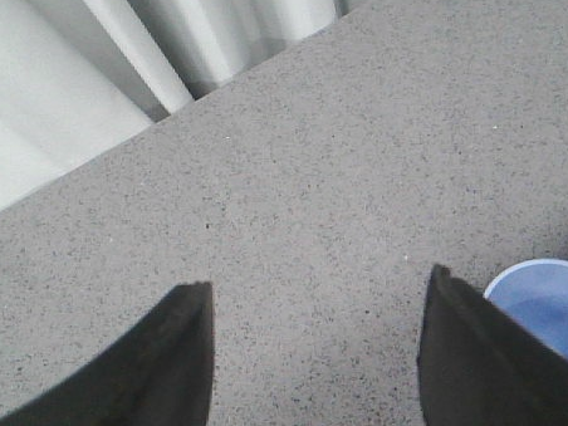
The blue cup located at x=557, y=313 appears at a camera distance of 15 inches.
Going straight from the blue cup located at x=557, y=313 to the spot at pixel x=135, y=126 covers 16 inches.
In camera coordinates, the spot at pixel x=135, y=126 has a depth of 23 inches.
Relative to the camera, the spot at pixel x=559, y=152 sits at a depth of 19 inches.
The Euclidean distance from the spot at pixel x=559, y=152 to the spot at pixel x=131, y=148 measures 15 inches.
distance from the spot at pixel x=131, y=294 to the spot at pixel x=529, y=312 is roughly 12 inches
